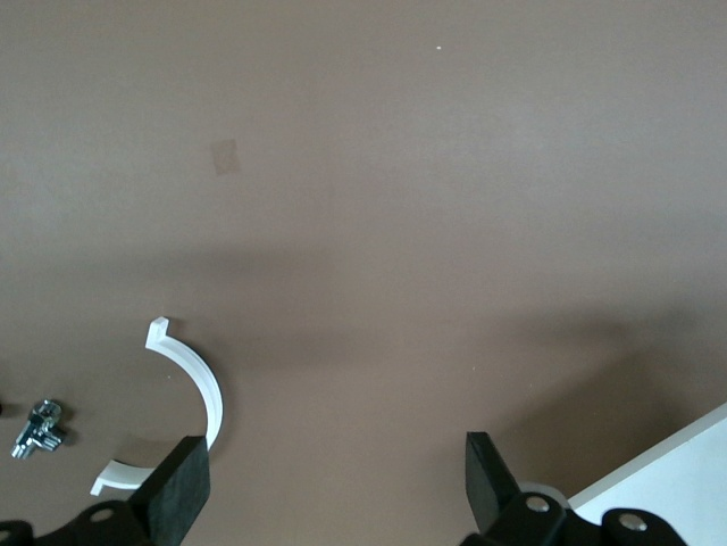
Along the camera's viewing axis, the surface at (519, 411) is 458 millimeters out.
Straight-line distance, the surface at (61, 213) to the surface at (40, 201): 22 millimeters.
Measured from the camera, the surface at (464, 280) is 432 millimeters away.
The distance between the camera and the surface at (61, 213) comes out to 413 millimeters.
